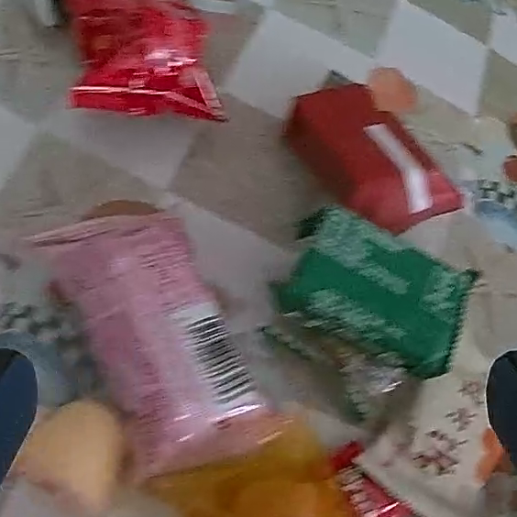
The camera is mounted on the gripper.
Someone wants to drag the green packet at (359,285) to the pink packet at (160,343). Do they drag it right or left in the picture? Left
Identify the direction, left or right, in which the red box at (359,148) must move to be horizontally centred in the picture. Left
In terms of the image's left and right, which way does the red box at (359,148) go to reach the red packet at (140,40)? Left
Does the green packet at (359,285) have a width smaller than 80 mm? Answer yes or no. Yes
